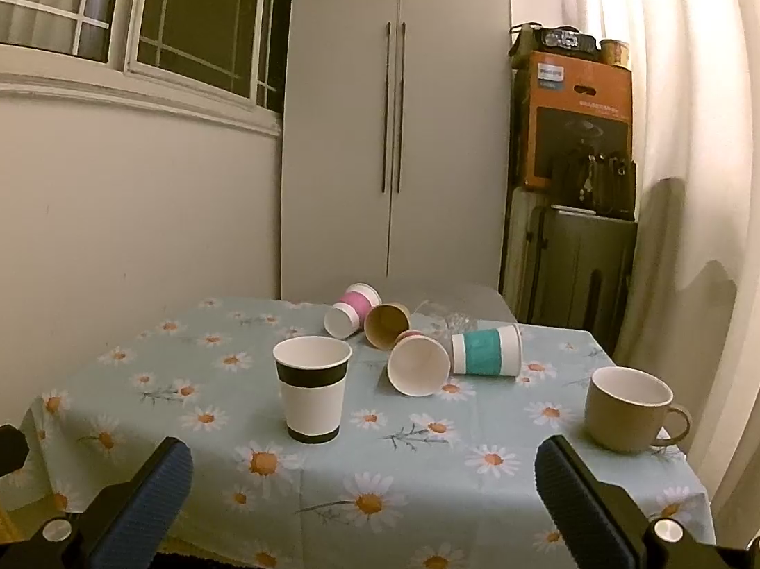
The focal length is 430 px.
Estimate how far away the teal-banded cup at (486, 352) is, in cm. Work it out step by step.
Actual size ≈ 6.0 cm
Opposite edges: (486, 329), (487, 374)
Apparent size = √((487 - 486)² + (374 - 329)²) = 45 px
Depth = focal length · actual size / apparent size = 430 · 6.0 / 45 = 57.3 cm
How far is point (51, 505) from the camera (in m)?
0.442
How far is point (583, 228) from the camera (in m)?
1.197
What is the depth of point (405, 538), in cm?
36.1
